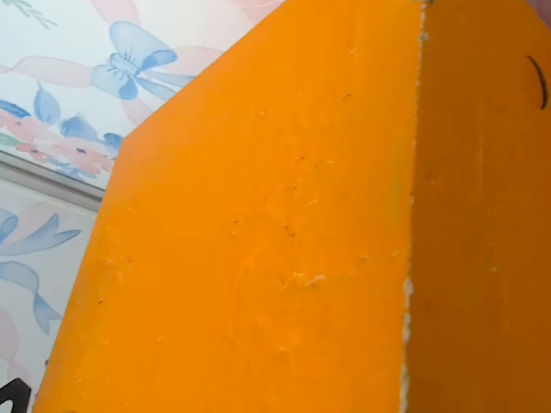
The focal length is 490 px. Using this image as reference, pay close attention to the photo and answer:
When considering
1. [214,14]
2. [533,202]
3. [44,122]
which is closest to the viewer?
[533,202]

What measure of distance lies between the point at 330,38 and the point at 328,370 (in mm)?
125

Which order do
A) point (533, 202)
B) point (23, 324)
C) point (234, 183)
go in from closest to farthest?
1. point (533, 202)
2. point (234, 183)
3. point (23, 324)

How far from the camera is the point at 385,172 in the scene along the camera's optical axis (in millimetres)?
150

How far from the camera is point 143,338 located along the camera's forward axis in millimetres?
261

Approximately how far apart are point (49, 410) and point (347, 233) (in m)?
0.273

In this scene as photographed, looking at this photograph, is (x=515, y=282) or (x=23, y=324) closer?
(x=515, y=282)

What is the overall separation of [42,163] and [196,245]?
2.162 ft

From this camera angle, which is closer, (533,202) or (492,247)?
(492,247)

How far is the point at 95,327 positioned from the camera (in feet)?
1.074

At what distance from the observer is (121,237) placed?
1.139 ft

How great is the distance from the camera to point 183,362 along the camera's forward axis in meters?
0.219

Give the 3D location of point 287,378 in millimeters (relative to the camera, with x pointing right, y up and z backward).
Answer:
(5, -49, -159)

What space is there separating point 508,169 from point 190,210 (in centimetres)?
16.0

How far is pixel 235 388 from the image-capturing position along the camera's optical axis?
182 millimetres

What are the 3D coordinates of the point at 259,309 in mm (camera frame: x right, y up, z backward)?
(-5, -34, -184)

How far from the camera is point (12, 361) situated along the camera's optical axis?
80.8 cm

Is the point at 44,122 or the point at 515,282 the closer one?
the point at 515,282

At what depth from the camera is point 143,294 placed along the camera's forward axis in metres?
0.283

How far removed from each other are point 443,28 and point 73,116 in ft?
1.868

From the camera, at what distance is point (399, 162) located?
146 millimetres

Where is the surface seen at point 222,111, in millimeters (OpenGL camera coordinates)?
(-28, 50, -275)

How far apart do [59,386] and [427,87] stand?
0.987ft
